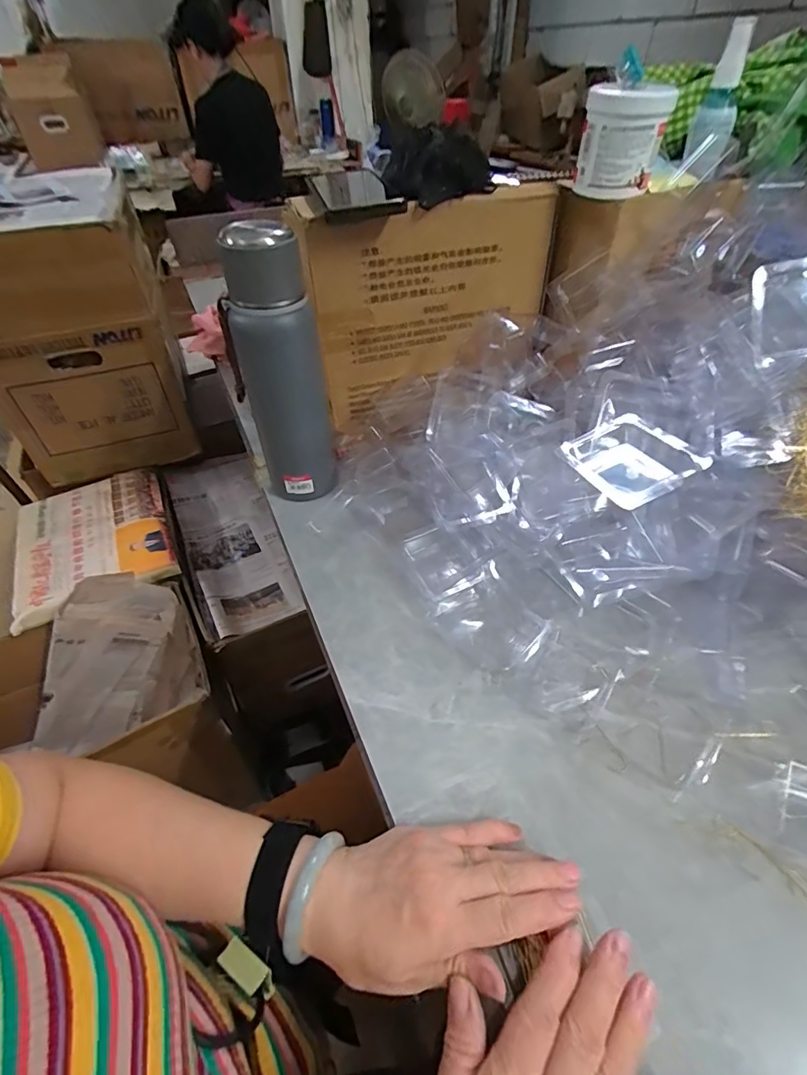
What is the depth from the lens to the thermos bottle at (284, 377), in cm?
48.4
